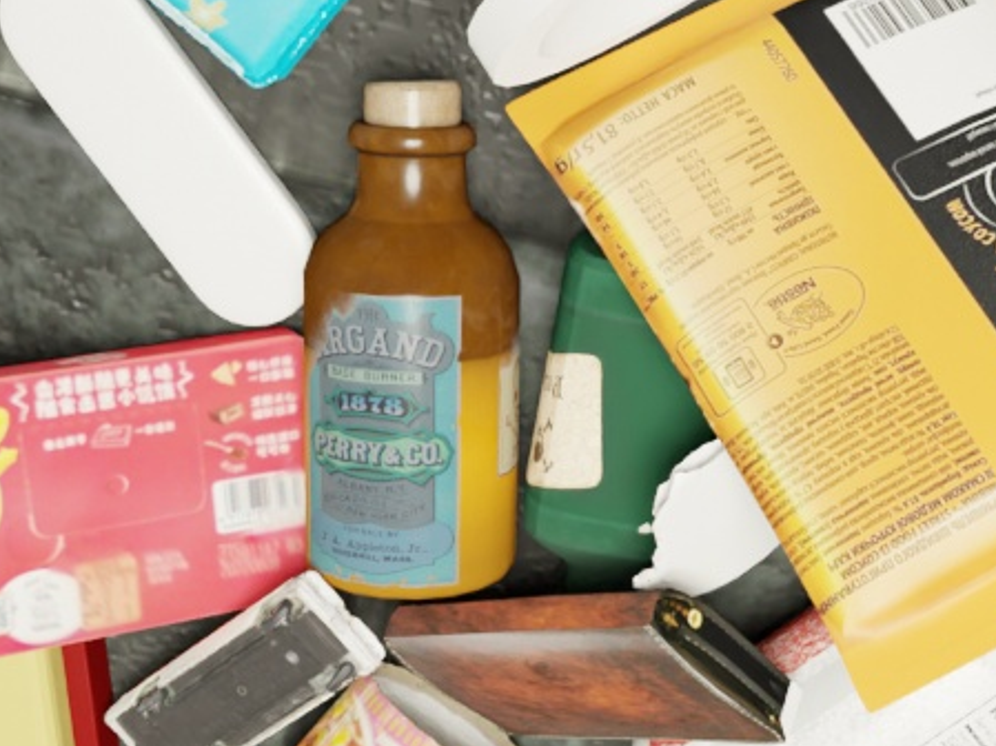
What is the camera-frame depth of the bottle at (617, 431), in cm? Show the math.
Edges: (629, 291), (571, 587)
Physical span across the view: about 9.6 cm
Apparent span = sqrt((629 - 571)^2 + (587 - 291)^2) = 302 px
Focal length: about 2040 px
Depth = focal length * physical span / apparent span = 2040 * 9.6 / 302 = 64.8 cm
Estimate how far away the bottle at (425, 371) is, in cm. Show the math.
Edges: (403, 80), (419, 599)
Physical span across the view: about 16.2 cm
Apparent span = sqrt((419 - 403)^2 + (599 - 80)^2) = 519 px
Depth = focal length * physical span / apparent span = 2040 * 16.2 / 519 = 63.7 cm
